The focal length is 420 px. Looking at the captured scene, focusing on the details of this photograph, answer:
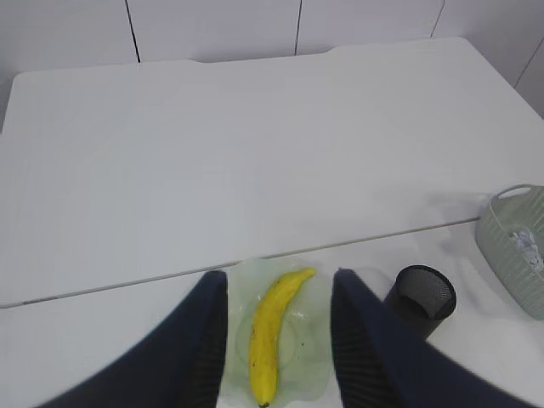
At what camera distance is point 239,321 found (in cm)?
63.8

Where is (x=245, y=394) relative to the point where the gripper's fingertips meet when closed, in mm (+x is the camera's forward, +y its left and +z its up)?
(424, 38, -232)

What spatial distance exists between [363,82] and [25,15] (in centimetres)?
76.7

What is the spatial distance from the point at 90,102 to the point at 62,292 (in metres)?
0.462

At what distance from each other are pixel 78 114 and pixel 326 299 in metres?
0.665

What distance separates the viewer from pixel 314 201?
2.625 feet

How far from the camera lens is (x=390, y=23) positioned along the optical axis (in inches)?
43.43

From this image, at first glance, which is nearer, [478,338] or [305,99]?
[478,338]

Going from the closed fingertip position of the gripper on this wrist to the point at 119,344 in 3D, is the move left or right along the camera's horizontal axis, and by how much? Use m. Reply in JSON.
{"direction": "left", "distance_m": 0.225}

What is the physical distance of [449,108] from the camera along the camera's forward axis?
100.6 cm

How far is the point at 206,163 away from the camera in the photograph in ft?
2.772

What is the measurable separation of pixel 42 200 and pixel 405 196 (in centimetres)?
67.9

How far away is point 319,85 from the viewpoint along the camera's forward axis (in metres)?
1.031

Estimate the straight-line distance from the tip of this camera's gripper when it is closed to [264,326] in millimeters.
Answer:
499

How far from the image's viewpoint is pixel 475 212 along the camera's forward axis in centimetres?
80.9

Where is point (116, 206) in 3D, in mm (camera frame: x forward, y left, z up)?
(764, 284, -29)

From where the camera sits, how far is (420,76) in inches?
42.47

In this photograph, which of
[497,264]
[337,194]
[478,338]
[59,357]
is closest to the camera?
[59,357]

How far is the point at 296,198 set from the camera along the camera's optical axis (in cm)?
80.3

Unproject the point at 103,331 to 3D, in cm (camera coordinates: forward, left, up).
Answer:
(62.0, 25.0, -20.8)

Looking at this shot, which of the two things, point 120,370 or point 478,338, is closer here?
point 120,370

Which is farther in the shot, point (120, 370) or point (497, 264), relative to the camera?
point (497, 264)

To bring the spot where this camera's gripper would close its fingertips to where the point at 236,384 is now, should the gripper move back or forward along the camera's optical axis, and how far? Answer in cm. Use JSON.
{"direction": "forward", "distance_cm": 46.0}

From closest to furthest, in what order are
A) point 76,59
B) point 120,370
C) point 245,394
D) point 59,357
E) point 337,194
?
1. point 120,370
2. point 245,394
3. point 59,357
4. point 337,194
5. point 76,59

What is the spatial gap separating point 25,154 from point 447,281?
795mm

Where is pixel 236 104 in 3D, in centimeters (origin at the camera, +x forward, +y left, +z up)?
(96.7, 8.4, 20.1)

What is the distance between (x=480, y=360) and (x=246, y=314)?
356 mm
